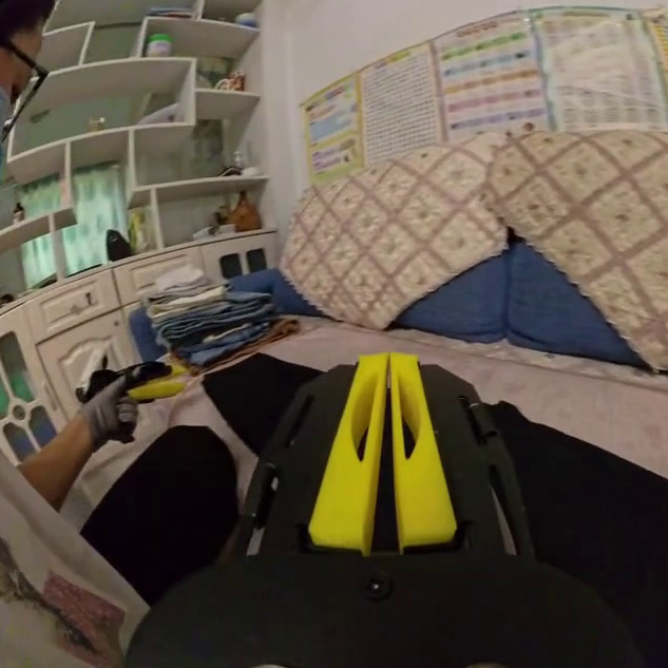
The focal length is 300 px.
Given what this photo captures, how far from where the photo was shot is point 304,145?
1.79 metres

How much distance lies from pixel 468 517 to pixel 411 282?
0.85 m

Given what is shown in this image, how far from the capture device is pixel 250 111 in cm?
180.3

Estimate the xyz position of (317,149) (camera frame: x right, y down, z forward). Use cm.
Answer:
(-14.9, -116.6, 171.5)

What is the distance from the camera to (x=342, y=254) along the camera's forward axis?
109.3cm

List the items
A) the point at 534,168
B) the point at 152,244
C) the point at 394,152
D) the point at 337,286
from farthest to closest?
the point at 152,244
the point at 394,152
the point at 337,286
the point at 534,168

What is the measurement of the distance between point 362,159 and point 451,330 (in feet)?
3.86

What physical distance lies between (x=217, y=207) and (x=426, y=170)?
1716 mm

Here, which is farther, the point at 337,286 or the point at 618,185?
the point at 337,286

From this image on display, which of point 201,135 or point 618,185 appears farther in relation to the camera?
point 201,135

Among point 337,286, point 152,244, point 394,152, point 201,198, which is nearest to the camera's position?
point 337,286

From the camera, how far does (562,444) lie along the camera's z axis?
30.5 cm

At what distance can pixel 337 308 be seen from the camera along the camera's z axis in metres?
1.10

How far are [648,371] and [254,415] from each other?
883mm

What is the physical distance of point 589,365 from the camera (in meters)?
0.52

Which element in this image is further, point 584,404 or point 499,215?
point 499,215

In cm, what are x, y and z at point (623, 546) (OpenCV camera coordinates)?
(27.1, 20.7, 14.6)

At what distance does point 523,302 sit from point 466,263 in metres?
0.19

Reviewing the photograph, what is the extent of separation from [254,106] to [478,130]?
158.7 cm

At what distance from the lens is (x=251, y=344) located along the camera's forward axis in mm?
1040

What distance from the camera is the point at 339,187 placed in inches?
46.89

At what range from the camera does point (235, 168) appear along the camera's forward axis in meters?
1.80

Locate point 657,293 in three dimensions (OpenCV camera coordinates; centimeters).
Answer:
(65.7, -10.3, 37.0)
